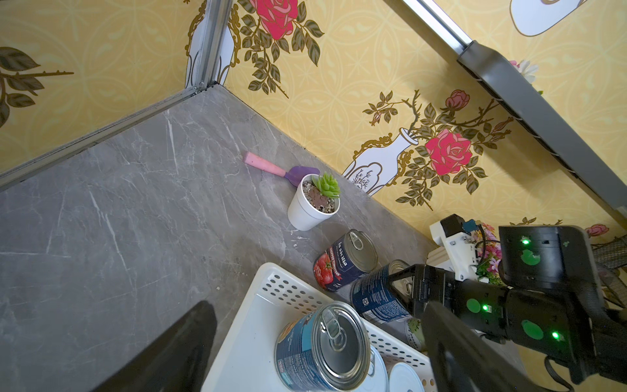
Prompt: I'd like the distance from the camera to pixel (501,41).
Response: 43.7 cm

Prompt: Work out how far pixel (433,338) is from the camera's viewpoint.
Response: 8.8 cm

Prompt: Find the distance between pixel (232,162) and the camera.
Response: 47.6 cm

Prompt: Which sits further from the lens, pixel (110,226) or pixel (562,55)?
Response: pixel (562,55)

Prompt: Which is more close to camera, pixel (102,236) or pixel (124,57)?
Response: pixel (102,236)

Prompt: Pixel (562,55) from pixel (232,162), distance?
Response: 69.4 cm

